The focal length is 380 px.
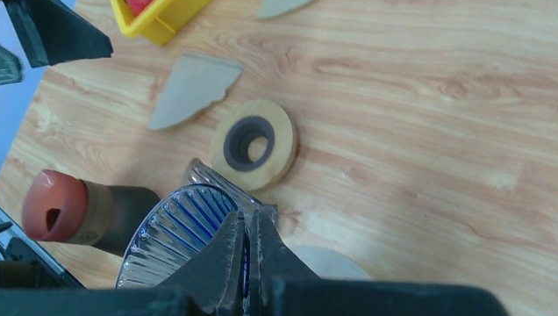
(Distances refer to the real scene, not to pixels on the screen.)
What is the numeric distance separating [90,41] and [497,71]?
324 millimetres

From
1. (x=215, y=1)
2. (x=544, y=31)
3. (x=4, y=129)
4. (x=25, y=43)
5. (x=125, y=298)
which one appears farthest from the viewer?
(x=4, y=129)

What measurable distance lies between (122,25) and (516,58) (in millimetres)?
445

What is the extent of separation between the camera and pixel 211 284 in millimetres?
75

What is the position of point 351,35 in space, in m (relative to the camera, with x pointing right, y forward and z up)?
(0.073, 0.402, 0.126)

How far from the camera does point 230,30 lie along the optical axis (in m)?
0.48

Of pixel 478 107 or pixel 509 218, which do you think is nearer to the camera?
pixel 509 218

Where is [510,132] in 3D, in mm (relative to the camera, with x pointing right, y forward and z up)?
(181, 311, 19)

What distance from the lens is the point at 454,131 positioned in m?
0.33

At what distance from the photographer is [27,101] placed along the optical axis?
2.341 feet

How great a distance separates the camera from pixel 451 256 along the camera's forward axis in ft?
1.00

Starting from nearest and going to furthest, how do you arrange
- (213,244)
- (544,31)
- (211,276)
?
(211,276) < (213,244) < (544,31)

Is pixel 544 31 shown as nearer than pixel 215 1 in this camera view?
Yes

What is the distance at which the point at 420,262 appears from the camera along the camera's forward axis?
31.2 centimetres

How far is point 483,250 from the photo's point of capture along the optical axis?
0.29 metres

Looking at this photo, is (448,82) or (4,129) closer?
(448,82)

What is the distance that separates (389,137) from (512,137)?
9.3cm

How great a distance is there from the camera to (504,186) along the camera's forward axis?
302mm

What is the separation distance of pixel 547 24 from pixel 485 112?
0.274 ft

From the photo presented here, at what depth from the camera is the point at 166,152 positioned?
0.48 metres

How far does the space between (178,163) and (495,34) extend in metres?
0.35

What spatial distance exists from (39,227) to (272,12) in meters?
0.35

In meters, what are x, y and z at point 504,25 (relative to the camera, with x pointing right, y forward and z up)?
(0.189, 0.338, 0.111)
